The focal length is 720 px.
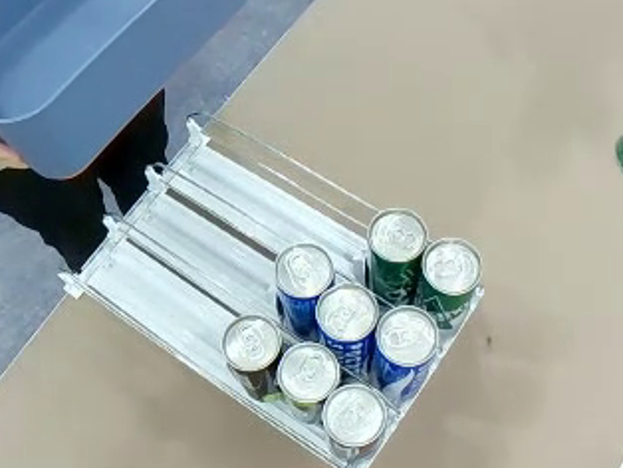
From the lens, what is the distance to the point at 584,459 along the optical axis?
2.159ft

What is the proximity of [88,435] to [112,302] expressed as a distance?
0.15m

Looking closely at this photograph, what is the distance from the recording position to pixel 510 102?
83.8 cm

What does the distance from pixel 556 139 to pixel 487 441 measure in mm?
363

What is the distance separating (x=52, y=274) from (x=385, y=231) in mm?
1360

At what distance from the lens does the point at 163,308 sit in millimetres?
741

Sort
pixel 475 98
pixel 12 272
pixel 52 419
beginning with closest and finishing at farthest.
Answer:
pixel 52 419, pixel 475 98, pixel 12 272

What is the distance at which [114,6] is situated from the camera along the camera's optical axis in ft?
2.18

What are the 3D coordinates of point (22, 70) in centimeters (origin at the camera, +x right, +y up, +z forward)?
(-27.0, 16.0, 62.9)

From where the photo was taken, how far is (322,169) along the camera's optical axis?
80.9cm

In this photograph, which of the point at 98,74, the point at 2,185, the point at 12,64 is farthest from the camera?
the point at 2,185

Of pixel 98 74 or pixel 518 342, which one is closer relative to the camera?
pixel 98 74

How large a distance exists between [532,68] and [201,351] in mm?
532

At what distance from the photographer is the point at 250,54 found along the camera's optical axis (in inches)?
81.12

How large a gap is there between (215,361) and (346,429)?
0.20m

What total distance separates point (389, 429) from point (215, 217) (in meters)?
0.30

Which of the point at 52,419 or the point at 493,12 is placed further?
the point at 493,12

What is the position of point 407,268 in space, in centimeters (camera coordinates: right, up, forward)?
(8.4, -2.9, 61.9)

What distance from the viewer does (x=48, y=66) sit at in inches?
24.94

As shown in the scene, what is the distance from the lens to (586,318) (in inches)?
28.35

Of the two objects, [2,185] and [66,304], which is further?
[2,185]

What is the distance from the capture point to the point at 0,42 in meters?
0.64

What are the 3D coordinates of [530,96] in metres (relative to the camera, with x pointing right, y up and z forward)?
(0.270, 0.170, 0.841)
